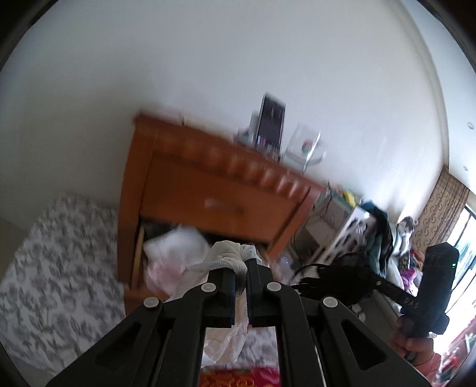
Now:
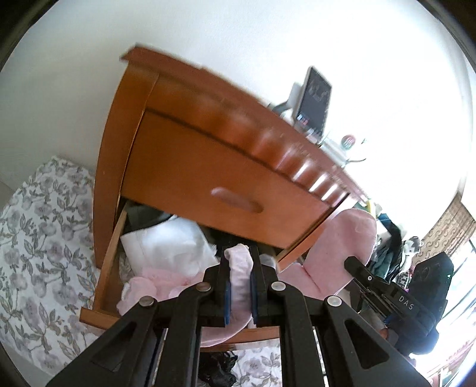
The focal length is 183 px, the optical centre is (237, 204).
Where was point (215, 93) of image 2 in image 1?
[197, 139]
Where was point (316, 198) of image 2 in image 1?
[284, 198]
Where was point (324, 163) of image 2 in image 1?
[280, 172]
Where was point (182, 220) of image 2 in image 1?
[186, 228]
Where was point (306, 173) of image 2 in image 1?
[269, 181]
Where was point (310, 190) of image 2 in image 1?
[277, 193]
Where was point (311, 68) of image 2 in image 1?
[265, 97]
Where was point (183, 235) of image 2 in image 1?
[189, 240]
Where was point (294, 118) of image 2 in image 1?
[255, 140]
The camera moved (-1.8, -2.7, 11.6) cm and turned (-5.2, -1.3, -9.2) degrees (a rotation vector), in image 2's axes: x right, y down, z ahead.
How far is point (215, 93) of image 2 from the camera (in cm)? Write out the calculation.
In image 1: (197, 139)
Lens distortion: too large to triangulate
Depth ≈ 17.0 cm
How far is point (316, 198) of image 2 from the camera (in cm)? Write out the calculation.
In image 1: (284, 198)
Lens distortion: too large to triangulate
Depth ≈ 32.2 cm
